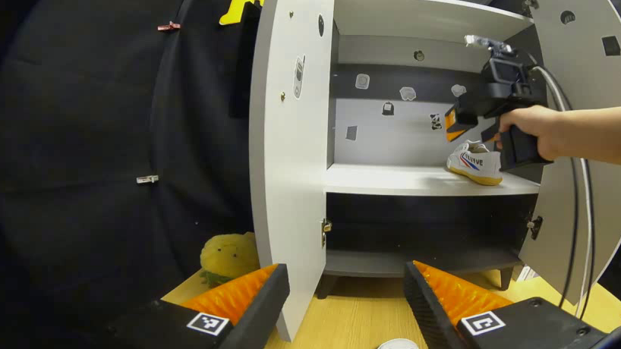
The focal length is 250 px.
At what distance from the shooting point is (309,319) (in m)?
0.450

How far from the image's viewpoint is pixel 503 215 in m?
0.488

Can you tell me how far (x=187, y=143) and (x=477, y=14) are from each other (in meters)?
1.065

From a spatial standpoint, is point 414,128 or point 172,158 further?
point 172,158

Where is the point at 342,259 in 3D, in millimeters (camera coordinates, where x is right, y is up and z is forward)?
(63, -214, 500)

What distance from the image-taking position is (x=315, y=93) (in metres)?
0.325

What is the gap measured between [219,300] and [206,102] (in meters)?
0.907

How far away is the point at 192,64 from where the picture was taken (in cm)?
80.8

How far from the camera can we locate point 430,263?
447mm

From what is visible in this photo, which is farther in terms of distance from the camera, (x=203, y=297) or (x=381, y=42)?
(x=381, y=42)

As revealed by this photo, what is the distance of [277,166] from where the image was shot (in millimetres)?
218

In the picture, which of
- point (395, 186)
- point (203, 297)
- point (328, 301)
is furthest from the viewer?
point (328, 301)

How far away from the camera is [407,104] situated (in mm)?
620

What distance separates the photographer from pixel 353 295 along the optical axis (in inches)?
20.78

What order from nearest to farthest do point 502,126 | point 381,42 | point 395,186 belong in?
point 502,126, point 395,186, point 381,42

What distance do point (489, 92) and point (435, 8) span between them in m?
0.342

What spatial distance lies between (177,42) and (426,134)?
3.454ft

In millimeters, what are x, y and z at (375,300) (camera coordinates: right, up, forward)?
(142, -352, 499)

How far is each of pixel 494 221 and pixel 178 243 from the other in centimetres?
122.5

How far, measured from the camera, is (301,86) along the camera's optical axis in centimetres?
25.9

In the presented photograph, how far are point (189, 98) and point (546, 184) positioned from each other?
115.6 centimetres

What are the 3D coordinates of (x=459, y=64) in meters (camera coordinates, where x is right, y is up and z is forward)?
(0.434, 0.368, 0.546)

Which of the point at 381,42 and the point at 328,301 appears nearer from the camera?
the point at 328,301
